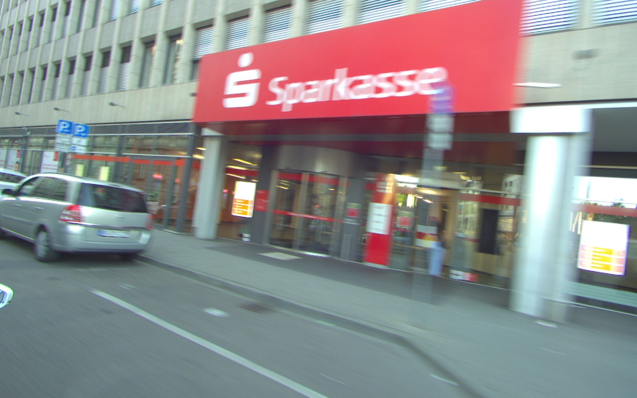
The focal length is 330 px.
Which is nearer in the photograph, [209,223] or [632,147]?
[632,147]

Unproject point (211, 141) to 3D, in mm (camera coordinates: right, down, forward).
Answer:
(-3706, -2180, 11234)

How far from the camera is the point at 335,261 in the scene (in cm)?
1006

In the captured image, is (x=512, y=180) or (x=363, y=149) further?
(x=512, y=180)

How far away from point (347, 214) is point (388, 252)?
1.75m

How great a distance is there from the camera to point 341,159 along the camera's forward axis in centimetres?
1046

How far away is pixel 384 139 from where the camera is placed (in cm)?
838

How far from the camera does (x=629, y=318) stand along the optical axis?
7.27 meters

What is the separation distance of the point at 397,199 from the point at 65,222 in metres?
8.46

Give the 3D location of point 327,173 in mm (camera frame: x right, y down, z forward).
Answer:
(251, -1048, 10449)

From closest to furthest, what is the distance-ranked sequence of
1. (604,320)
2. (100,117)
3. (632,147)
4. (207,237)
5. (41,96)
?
(604,320), (632,147), (207,237), (100,117), (41,96)

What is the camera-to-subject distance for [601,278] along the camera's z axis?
15830 millimetres

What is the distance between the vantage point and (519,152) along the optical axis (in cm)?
925

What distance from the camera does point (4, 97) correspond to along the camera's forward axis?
21.8m

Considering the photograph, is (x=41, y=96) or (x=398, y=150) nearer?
(x=398, y=150)

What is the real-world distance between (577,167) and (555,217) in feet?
3.17

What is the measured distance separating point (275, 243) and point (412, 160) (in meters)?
5.99

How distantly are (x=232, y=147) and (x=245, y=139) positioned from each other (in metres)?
1.86

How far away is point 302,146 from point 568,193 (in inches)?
278

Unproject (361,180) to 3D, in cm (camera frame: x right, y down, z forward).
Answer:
(134, -85, 1051)

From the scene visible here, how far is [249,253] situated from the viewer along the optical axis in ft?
31.0

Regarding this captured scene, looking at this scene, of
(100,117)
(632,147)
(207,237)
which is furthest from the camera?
(100,117)

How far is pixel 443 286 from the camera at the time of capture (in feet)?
26.6
